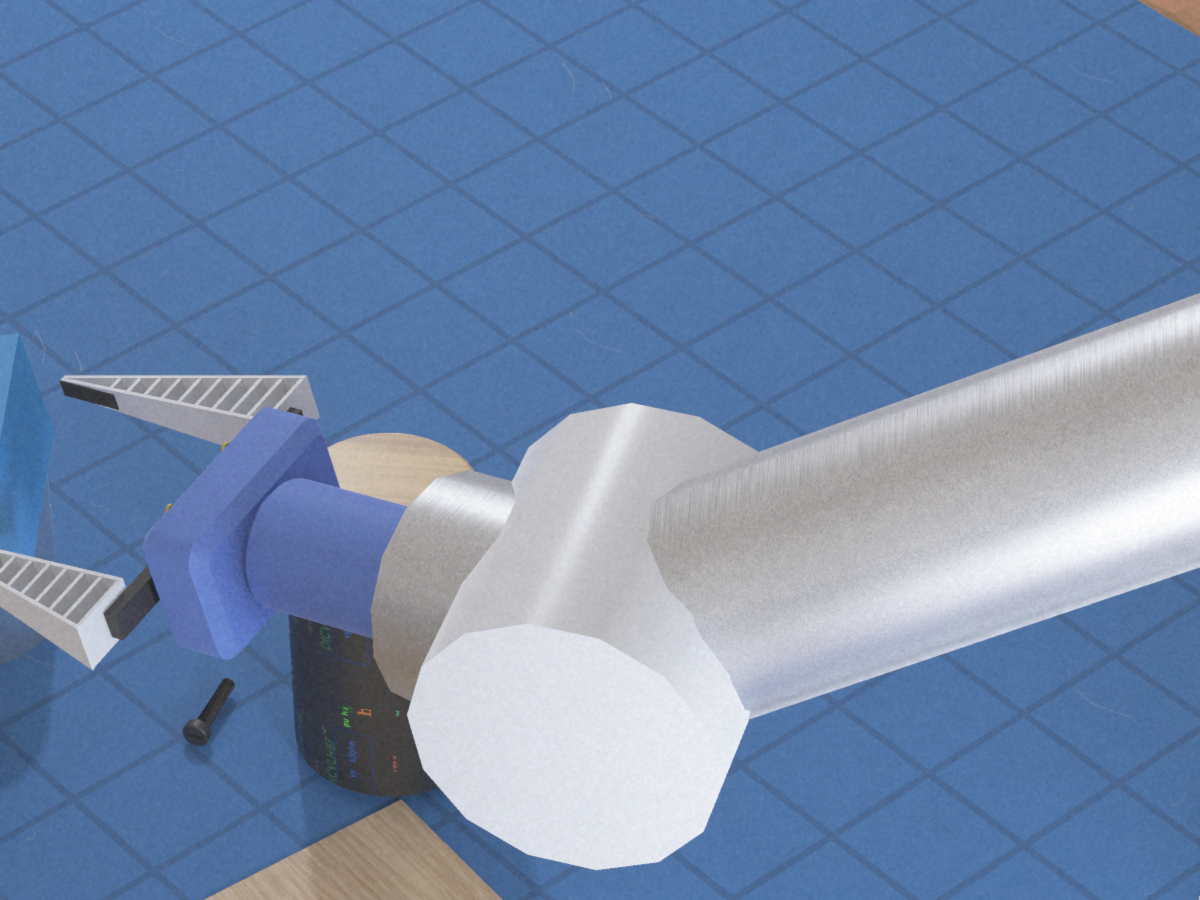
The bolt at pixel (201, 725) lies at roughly 6.3 ft from the camera.
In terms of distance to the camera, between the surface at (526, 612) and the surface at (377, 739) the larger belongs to the surface at (377, 739).
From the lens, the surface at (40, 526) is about 6.3 ft away.
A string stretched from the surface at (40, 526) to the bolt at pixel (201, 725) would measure 0.4 ft.
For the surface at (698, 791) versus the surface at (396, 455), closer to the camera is the surface at (698, 791).
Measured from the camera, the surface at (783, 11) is 7.6 ft away.
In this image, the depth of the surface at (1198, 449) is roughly 4.7 ft.
